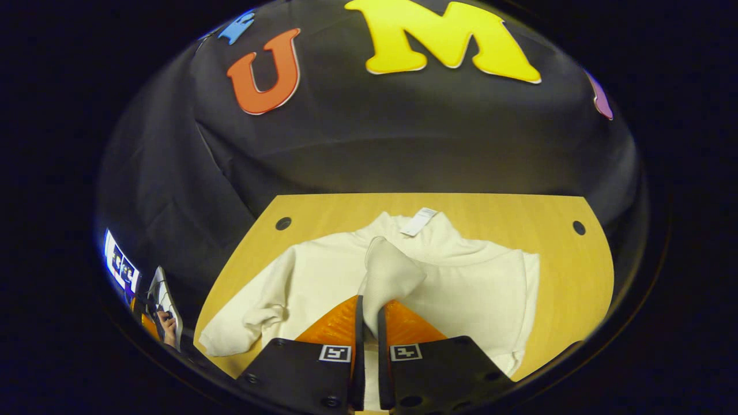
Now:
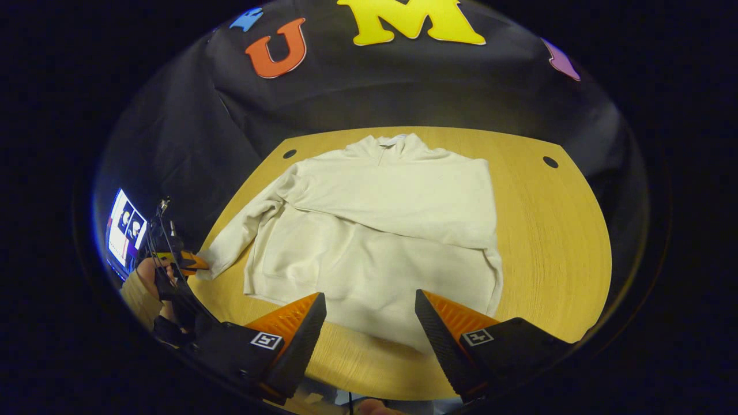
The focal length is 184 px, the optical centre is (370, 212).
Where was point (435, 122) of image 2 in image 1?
[461, 186]
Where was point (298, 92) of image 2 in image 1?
[289, 140]
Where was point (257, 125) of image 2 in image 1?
[244, 173]
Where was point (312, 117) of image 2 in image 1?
[308, 173]
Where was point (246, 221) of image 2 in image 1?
[246, 325]
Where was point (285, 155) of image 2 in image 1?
[278, 224]
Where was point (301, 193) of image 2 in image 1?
[306, 298]
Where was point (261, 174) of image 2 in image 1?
[251, 246]
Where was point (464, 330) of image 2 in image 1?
on the gripper
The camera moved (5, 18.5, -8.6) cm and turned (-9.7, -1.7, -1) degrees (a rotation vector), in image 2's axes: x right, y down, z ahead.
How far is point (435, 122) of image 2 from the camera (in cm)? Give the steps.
Same point in image 1: (461, 186)
Lens distortion: too large to triangulate
Depth by eye ≈ 51.1 cm
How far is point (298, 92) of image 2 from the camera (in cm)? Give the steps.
Same point in image 1: (289, 140)
Lens distortion: too large to triangulate
Depth by eye ≈ 50.4 cm
